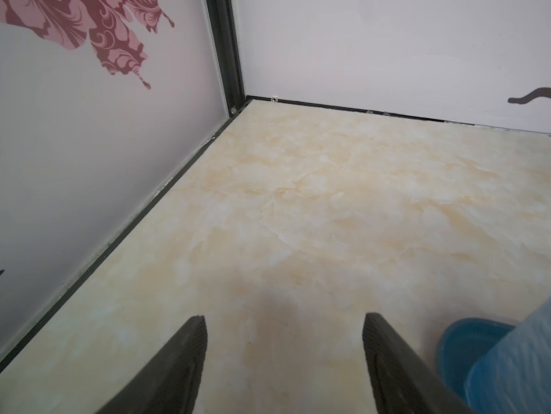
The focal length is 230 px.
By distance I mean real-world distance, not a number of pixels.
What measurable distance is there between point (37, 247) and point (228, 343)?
21.4cm

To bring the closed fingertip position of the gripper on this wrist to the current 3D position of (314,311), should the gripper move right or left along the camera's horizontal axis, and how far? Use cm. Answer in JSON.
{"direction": "right", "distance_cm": 2.8}

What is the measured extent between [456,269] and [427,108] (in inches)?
11.36

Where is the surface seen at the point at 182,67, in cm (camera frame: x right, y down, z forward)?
(-14.0, -19.8, 34.6)

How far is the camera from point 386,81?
1.216 feet

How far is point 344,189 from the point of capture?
267mm

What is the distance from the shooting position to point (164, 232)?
9.45 inches

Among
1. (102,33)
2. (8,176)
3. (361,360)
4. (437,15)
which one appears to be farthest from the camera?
(437,15)

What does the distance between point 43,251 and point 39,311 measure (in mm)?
56

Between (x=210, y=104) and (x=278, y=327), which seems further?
(x=210, y=104)

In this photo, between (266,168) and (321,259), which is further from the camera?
(266,168)

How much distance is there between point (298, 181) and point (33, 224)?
0.27 m

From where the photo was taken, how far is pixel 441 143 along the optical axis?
1.034ft

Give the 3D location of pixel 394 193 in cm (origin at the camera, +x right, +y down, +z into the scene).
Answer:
(13.6, -1.5, 25.8)

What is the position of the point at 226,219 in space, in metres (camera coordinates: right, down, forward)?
(-0.051, 0.011, 0.247)

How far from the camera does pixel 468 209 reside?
0.782 feet

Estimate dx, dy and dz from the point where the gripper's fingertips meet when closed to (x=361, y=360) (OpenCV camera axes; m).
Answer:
(0.057, 0.051, 0.064)

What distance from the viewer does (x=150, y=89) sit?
0.31 m

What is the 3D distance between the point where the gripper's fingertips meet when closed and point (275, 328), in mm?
88

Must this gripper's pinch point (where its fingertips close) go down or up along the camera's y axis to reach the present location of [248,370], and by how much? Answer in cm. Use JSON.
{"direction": "down", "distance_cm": 5.5}

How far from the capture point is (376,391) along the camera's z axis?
85 millimetres

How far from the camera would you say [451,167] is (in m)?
0.28

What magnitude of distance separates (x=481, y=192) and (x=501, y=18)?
22.8cm

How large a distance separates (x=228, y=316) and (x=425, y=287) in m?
0.16

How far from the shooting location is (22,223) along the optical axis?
22.1cm

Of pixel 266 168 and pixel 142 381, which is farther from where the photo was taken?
pixel 266 168

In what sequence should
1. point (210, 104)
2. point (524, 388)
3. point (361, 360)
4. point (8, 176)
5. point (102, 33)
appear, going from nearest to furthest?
1. point (524, 388)
2. point (361, 360)
3. point (8, 176)
4. point (102, 33)
5. point (210, 104)
